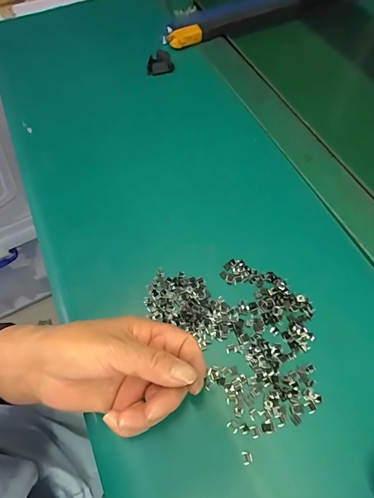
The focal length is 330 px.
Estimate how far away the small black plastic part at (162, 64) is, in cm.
49.6
